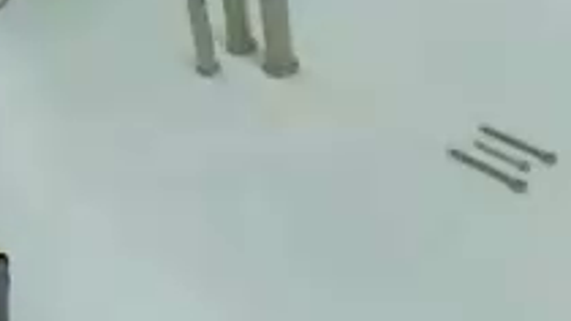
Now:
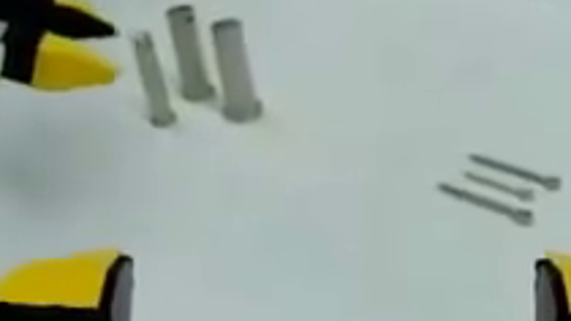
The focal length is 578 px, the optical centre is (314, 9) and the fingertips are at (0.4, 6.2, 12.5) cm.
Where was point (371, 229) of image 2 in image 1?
[385, 184]
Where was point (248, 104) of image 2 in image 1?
[287, 62]
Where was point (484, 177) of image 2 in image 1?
[490, 147]
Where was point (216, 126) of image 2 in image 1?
[255, 79]
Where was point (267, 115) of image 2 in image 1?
[303, 72]
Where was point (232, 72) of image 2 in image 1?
[274, 31]
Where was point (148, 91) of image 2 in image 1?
[196, 42]
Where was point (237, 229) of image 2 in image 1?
[266, 174]
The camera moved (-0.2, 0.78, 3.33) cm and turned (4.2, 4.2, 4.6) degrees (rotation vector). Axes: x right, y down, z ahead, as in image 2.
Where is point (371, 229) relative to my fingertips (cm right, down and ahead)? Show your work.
Match in image 1: (385, 184)
Lens distortion: too large to triangulate
Estimated depth ≈ 26.3 cm
Right of the camera ≈ 2.7 cm
Down from the camera ≈ 10.6 cm
From the fingertips = (right, down, depth) - fingertips = (2.7, 10.6, 26.3) - (0.4, 6.2, 12.5) = (2.3, 4.4, 13.8) cm
Between the fingers? no
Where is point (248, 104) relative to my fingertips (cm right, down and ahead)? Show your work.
Match in image 1: (287, 62)
Lens distortion: small
Without the rotation = (287, 62) rotated by (-4.2, -4.2, -4.6) degrees = (250, 109)
Parallax in y = 109 - 104 = 5 px, too small to triangulate
Estimated depth ≈ 36.3 cm
Right of the camera = (x - centre x) * depth / focal length = (248 - 314) * 36.3 / 578 = -4.1 cm
Down from the camera = (y - centre y) * depth / focal length = (104 - 9) * 36.3 / 578 = 6.0 cm
From the fingertips = (right, down, depth) - fingertips = (-4.1, 6.0, 36.3) - (0.4, 6.2, 12.5) = (-4.5, -0.2, 23.8) cm
Between the fingers? no
